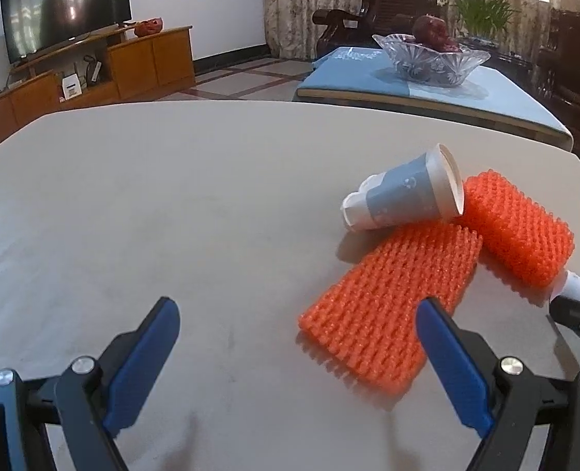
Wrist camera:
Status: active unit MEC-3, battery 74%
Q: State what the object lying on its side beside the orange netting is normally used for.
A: It is a cup, normally used for holding drinks.
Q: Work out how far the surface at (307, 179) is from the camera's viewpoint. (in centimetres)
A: about 30.0 centimeters
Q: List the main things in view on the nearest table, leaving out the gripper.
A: A paper cup and two pieces of orange netting, plus a partly visible white object
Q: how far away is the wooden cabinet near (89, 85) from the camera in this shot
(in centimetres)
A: about 211.5 centimeters
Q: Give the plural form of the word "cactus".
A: The plural of "cactus" is "cacti" or "cactuses".
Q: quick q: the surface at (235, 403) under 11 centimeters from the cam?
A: no
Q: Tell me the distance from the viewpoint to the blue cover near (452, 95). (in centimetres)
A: about 52.1 centimeters
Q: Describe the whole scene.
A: A pale table fills most of the view, with a tipped-over cup and orange mesh pieces on its right side, and dark gripper fingers with blue pads in the foreground. Behind it is a room with a blue-covered table holding a glass bowl. A wooden cabinet with a screen stands at the back left.
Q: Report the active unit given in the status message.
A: MEC-3
